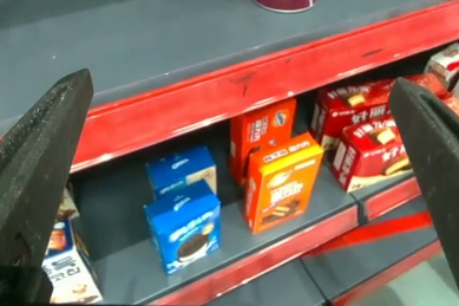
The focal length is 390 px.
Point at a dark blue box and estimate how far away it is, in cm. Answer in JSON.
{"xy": [184, 212], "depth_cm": 53.3}
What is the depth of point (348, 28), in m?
0.35
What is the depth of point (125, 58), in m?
0.31
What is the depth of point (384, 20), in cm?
36.9
